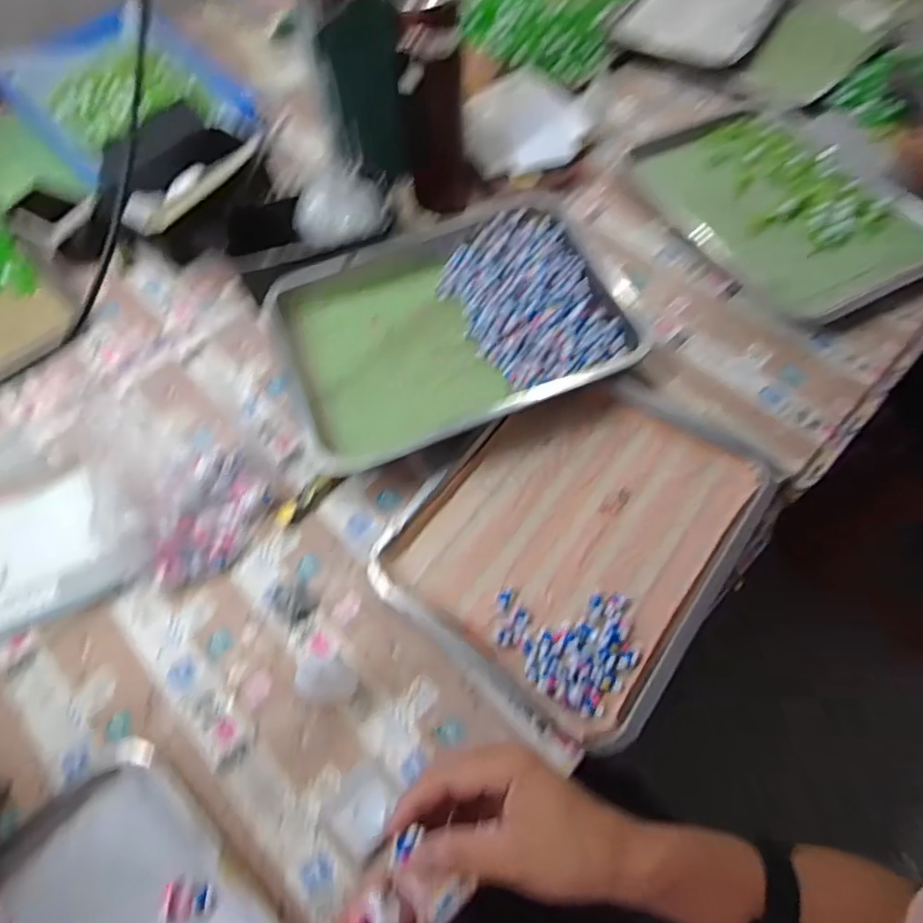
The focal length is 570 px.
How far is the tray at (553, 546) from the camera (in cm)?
52.3
